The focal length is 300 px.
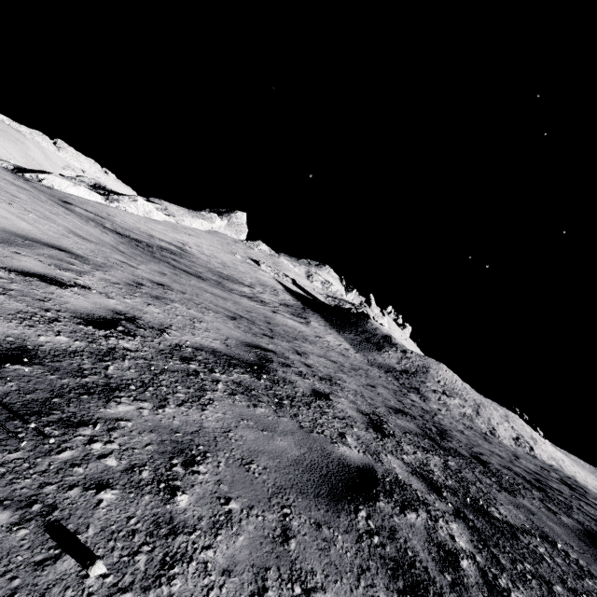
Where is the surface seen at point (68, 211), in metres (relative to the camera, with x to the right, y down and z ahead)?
(-7.52, -2.85, 9.77)

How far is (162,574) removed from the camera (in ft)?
3.73

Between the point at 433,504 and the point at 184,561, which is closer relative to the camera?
the point at 184,561

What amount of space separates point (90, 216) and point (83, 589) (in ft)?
70.0

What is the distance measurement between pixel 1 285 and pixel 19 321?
72cm

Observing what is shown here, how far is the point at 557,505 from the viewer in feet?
17.0

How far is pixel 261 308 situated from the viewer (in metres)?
17.5

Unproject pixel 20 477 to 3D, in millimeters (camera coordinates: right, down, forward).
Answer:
(-1170, 753, 1259)

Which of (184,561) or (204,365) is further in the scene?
(204,365)

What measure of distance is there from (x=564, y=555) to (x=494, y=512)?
24.9 inches

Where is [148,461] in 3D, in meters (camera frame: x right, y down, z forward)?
(-0.84, 0.92, 1.68)

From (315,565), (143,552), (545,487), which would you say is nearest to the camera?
(143,552)

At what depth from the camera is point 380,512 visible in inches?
87.8

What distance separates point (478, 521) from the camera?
3018 mm

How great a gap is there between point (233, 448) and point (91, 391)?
107cm

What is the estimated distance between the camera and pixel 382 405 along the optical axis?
23.8ft

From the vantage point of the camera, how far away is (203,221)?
133 feet

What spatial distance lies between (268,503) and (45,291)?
10.8 ft

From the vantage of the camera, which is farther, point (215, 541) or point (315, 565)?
point (315, 565)

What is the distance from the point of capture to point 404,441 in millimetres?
4766

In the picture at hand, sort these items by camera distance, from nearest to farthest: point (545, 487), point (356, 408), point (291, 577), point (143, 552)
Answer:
point (143, 552) < point (291, 577) < point (356, 408) < point (545, 487)

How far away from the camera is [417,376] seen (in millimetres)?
20281

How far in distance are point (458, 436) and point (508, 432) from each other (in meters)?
13.0
